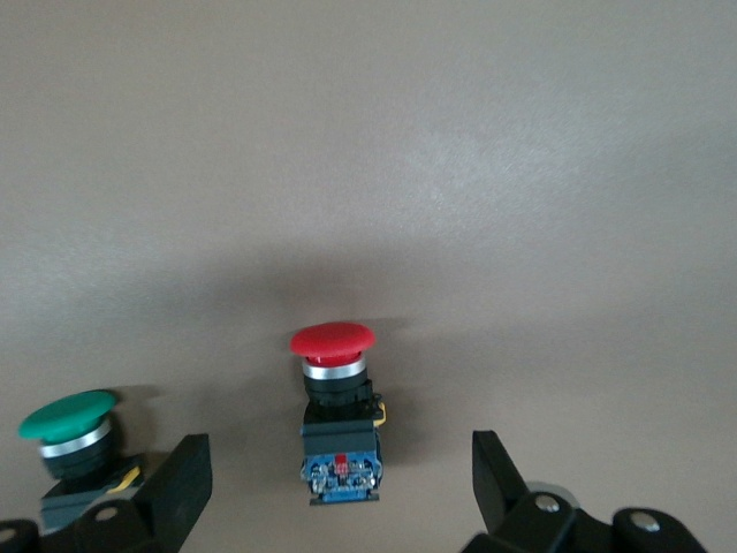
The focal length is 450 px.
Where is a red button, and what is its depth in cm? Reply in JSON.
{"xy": [331, 345], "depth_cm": 19.5}
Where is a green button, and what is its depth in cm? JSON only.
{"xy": [75, 415], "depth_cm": 20.3}
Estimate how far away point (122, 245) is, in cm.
22.0
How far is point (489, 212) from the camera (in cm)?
21.4
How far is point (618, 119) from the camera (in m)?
0.207
